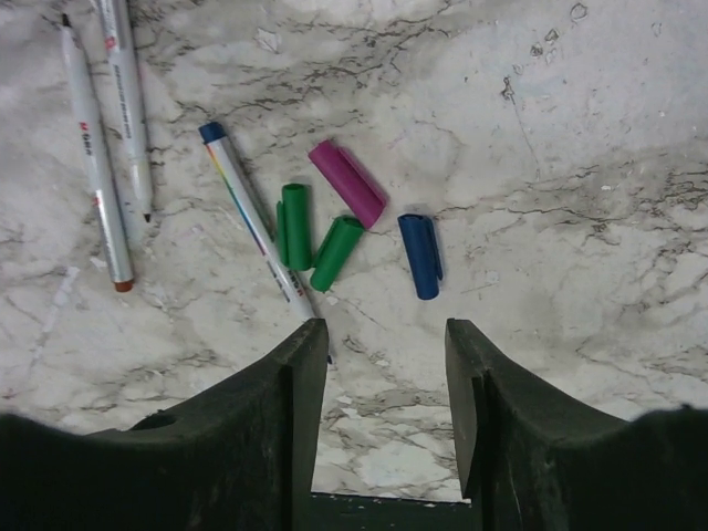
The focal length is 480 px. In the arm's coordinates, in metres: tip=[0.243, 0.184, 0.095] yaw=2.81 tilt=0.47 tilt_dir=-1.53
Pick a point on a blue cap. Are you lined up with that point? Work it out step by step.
Blue cap: pixel (417, 227)
Going straight down, the gripper lands at: (422, 240)
Offset right in the picture ≈ -0.002 m
Offset up in the picture ≈ 0.006 m
Picture right, in the arm's axes = (cos(yaw), sin(yaw)) = (cos(2.81), sin(2.81)) = (-0.946, 0.326)
Picture up, in the arm's axes = (-sin(yaw), cos(yaw)) = (-0.326, -0.946)
Move = offset right * picture right + offset up * picture up = -0.002 * (-0.946, 0.326) + 0.006 * (-0.326, -0.946) = (0.000, -0.006) m
Goal = tip + move = (0.243, 0.184) + (0.000, -0.006) = (0.243, 0.178) m
Length of the move = sqrt(0.000^2 + (-0.006)^2) = 0.006 m
Lined up (within 0.02 m)? 0.006 < 0.02, so yes
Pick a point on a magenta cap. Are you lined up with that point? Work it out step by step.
Magenta cap: pixel (339, 166)
Going straight down, the gripper lands at: (422, 240)
Offset right in the picture ≈ -0.036 m
Offset up in the picture ≈ 0.032 m
Picture right, in the arm's axes = (cos(yaw), sin(yaw)) = (cos(2.81), sin(2.81)) = (-0.946, 0.326)
Picture up, in the arm's axes = (-sin(yaw), cos(yaw)) = (-0.326, -0.946)
Move = offset right * picture right + offset up * picture up = -0.036 * (-0.946, 0.326) + 0.032 * (-0.326, -0.946) = (0.024, -0.042) m
Goal = tip + move = (0.243, 0.184) + (0.024, -0.042) = (0.267, 0.142) m
Length of the move = sqrt(0.024^2 + (-0.042)^2) = 0.048 m
Lined up (within 0.02 m)? 0.048 >= 0.02, so no
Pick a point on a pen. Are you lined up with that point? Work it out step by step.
Pen: pixel (75, 58)
Going straight down, the gripper lands at: (422, 240)
Offset right in the picture ≈ -0.152 m
Offset up in the picture ≈ 0.076 m
Picture right, in the arm's axes = (cos(yaw), sin(yaw)) = (cos(2.81), sin(2.81)) = (-0.946, 0.326)
Picture up, in the arm's axes = (-sin(yaw), cos(yaw)) = (-0.326, -0.946)
Move = offset right * picture right + offset up * picture up = -0.152 * (-0.946, 0.326) + 0.076 * (-0.326, -0.946) = (0.119, -0.121) m
Goal = tip + move = (0.243, 0.184) + (0.119, -0.121) = (0.362, 0.063) m
Length of the move = sqrt(0.119^2 + (-0.121)^2) = 0.170 m
Lined up (within 0.02 m)? 0.170 >= 0.02, so no
